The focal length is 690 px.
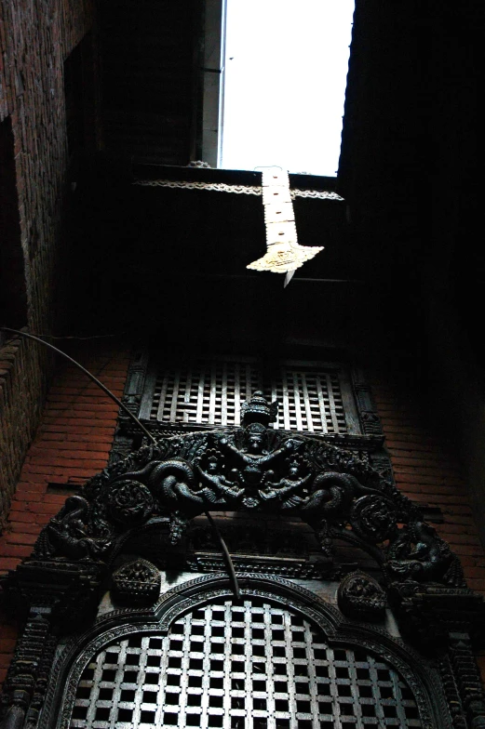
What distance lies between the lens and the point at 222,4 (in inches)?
362

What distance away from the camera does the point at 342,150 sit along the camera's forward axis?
7660mm

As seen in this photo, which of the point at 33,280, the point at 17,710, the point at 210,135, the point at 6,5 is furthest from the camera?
the point at 210,135

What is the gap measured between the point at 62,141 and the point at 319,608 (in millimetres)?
4823

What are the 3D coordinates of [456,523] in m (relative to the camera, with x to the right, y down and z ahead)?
(1.77, 1.32, 5.70)

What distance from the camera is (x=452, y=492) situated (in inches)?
235

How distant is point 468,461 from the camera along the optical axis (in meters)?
6.06

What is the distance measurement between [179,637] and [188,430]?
2.02m

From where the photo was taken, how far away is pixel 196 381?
6.98 m

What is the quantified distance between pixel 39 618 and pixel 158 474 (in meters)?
1.29

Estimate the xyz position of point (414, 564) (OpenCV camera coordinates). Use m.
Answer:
(1.20, 1.39, 4.80)

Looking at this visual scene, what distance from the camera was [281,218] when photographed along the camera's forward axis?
6668 mm

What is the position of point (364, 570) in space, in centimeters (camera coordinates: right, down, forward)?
(91, 153, 513)

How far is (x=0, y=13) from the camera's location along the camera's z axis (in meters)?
4.45

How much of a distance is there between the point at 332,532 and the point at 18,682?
89.9 inches

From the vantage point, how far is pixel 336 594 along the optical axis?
16.1 ft

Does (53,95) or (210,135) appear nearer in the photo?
(53,95)

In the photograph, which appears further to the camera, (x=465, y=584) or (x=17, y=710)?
(x=465, y=584)

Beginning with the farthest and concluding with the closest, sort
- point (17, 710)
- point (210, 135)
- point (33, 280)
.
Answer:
point (210, 135)
point (33, 280)
point (17, 710)

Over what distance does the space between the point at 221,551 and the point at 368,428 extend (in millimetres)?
2045

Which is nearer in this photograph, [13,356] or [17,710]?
[17,710]

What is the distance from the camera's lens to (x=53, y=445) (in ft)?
19.7

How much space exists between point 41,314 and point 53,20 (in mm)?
2562
